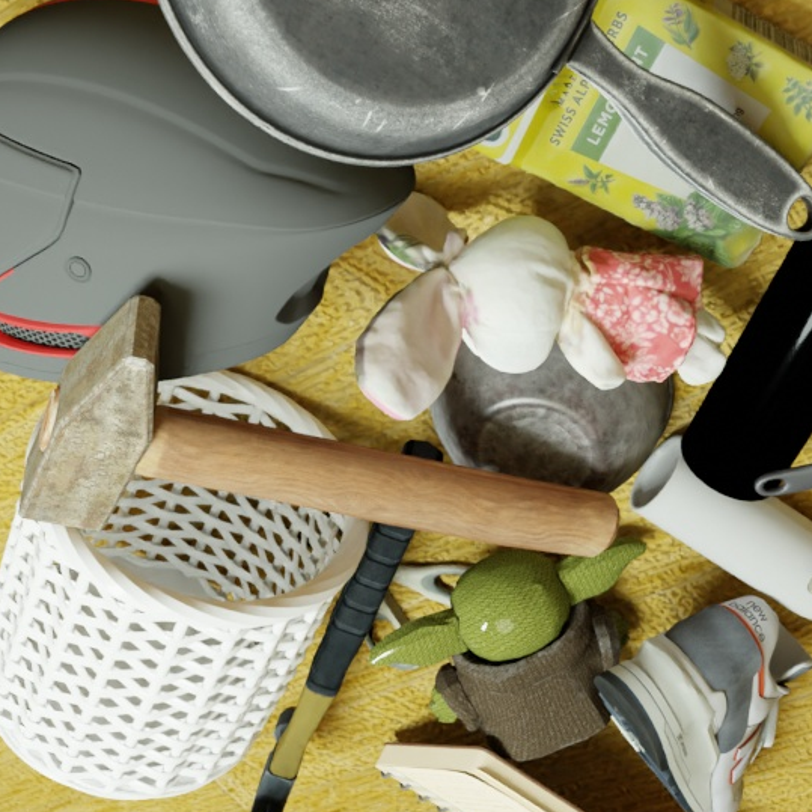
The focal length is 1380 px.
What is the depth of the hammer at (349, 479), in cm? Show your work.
Edges: (23, 479), (618, 513)
True size across the line of sight ≈ 30.0 cm
Size in the image = sqrt((618 - 23)^2 + (513 - 479)^2) = 596 px
Depth = focal length * true size / size in the image = 1380 * 30.0 / 596 = 69.5 cm
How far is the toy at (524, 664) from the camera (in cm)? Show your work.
Edges: (370, 653), (619, 653)
True size across the line of sight ≈ 15.9 cm
Size in the image = 619 - 370 = 249 px
Depth = focal length * true size / size in the image = 1380 * 15.9 / 249 = 88.1 cm
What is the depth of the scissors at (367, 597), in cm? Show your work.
Edges: (393, 526), (321, 693)
True size across the line of sight ≈ 12.0 cm
Size in the image = sqrt((393 - 321)^2 + (693 - 526)^2) = 182 px
Depth = focal length * true size / size in the image = 1380 * 12.0 / 182 = 91.0 cm
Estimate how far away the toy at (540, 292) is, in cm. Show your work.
Edges: (381, 308), (721, 374)
True size across the line of sight ≈ 17.6 cm
Size in the image = sqrt((721 - 381)^2 + (374 - 308)^2) = 346 px
Depth = focal length * true size / size in the image = 1380 * 17.6 / 346 = 70.2 cm
